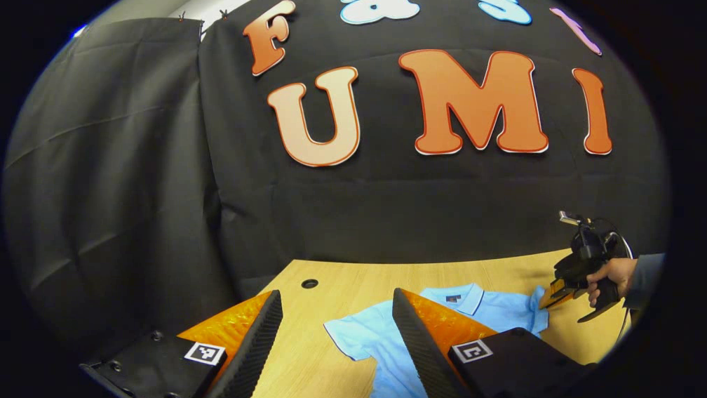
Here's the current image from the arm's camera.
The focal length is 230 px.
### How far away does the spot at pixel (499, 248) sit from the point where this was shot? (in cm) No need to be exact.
54

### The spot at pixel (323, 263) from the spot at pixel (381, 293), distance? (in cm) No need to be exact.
27

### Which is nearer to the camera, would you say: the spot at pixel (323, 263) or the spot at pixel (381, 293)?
spot at pixel (381, 293)

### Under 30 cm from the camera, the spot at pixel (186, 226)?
no

